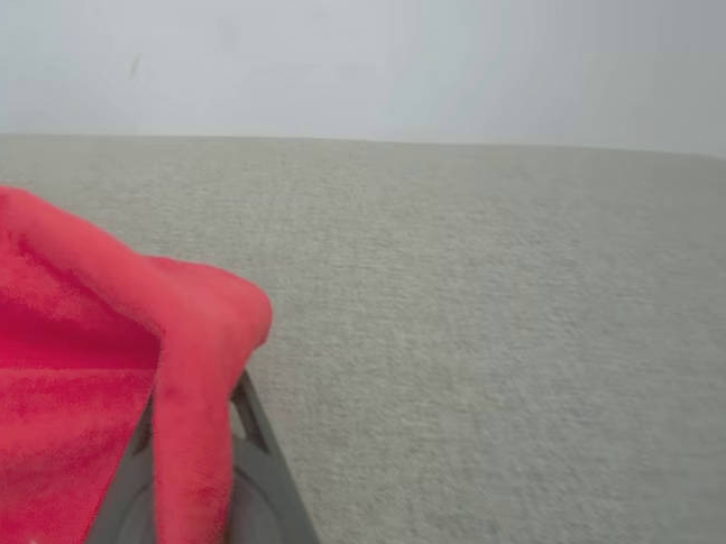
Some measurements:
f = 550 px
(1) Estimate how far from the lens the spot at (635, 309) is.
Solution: 9.6 inches
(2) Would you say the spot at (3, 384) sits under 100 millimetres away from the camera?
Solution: No
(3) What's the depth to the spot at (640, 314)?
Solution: 9.5 inches
